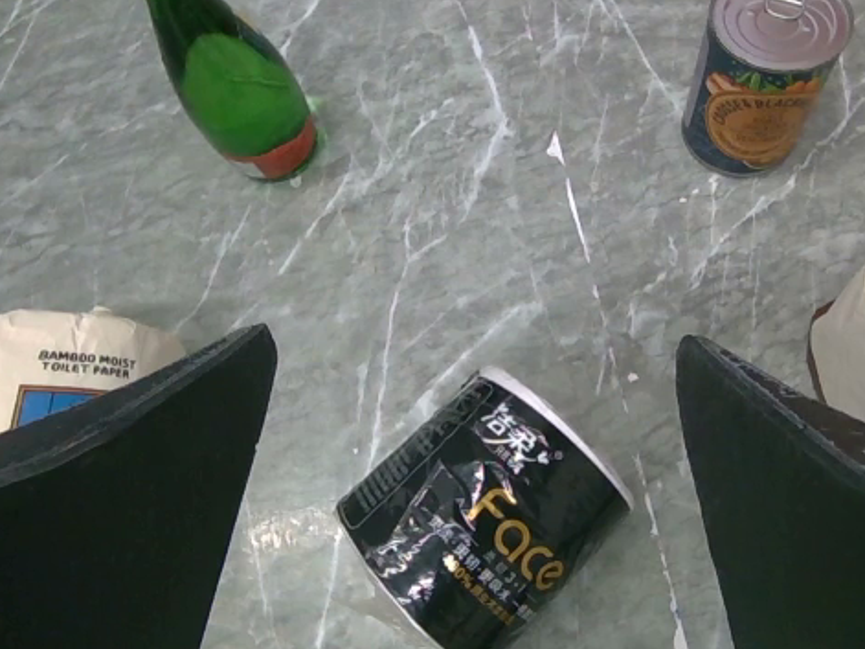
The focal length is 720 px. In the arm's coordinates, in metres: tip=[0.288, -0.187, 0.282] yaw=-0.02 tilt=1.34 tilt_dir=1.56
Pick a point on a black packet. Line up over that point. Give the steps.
Black packet: at (485, 526)
Where the gripper would land: (504, 484)
Gap right in the picture ~ -0.008 m
Gap up in the picture ~ -0.017 m
Picture right, in the arm's axes = (cos(yaw), sin(yaw)) = (cos(-0.02), sin(-0.02)) = (1.000, -0.020)
Picture up, in the arm's axes = (-sin(yaw), cos(yaw)) = (0.020, 1.000)
Move = gap right * picture right + gap up * picture up = -0.008 * (1.000, -0.020) + (-0.017) * (0.020, 1.000) = (-0.008, -0.017) m
Target = tip + move = (0.288, -0.187) + (-0.008, -0.017) = (0.280, -0.204) m
Distance to move = sqrt((-0.008)**2 + (-0.017)**2) = 0.019 m
Lined up already (within 0.02 m)? 0.019 < 0.02, so yes
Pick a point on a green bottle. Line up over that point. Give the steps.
Green bottle: at (228, 76)
Where the gripper would land: (504, 484)
Gap right in the picture ~ -0.157 m
Gap up in the picture ~ 0.220 m
Picture right, in the arm's axes = (cos(yaw), sin(yaw)) = (cos(-0.02), sin(-0.02)) = (1.000, -0.020)
Picture up, in the arm's axes = (-sin(yaw), cos(yaw)) = (0.020, 1.000)
Move = gap right * picture right + gap up * picture up = -0.157 * (1.000, -0.020) + 0.220 * (0.020, 1.000) = (-0.153, 0.223) m
Target = tip + move = (0.288, -0.187) + (-0.153, 0.223) = (0.135, 0.036) m
Distance to move = sqrt((-0.153)**2 + 0.223**2) = 0.270 m
Lined up already (within 0.02 m)? 0.270 >= 0.02, so no
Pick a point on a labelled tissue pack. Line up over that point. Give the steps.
Labelled tissue pack: at (26, 370)
Where the gripper would land: (504, 484)
Gap right in the picture ~ -0.224 m
Gap up in the picture ~ 0.050 m
Picture right, in the arm's axes = (cos(yaw), sin(yaw)) = (cos(-0.02), sin(-0.02)) = (1.000, -0.020)
Picture up, in the arm's axes = (-sin(yaw), cos(yaw)) = (0.020, 1.000)
Move = gap right * picture right + gap up * picture up = -0.224 * (1.000, -0.020) + 0.050 * (0.020, 1.000) = (-0.223, 0.054) m
Target = tip + move = (0.288, -0.187) + (-0.223, 0.054) = (0.065, -0.133) m
Distance to move = sqrt((-0.223)**2 + 0.054**2) = 0.229 m
Lined up already (within 0.02 m)? 0.229 >= 0.02, so no
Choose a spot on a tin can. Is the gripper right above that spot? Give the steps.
Tin can: at (764, 68)
Where the gripper would land: (504, 484)
Gap right in the picture ~ 0.133 m
Gap up in the picture ~ 0.204 m
Picture right, in the arm's axes = (cos(yaw), sin(yaw)) = (cos(-0.02), sin(-0.02)) = (1.000, -0.020)
Picture up, in the arm's axes = (-sin(yaw), cos(yaw)) = (0.020, 1.000)
Move = gap right * picture right + gap up * picture up = 0.133 * (1.000, -0.020) + 0.204 * (0.020, 1.000) = (0.137, 0.201) m
Target = tip + move = (0.288, -0.187) + (0.137, 0.201) = (0.425, 0.014) m
Distance to move = sqrt(0.137**2 + 0.201**2) = 0.243 m
Lined up (within 0.02 m)? 0.243 >= 0.02, so no
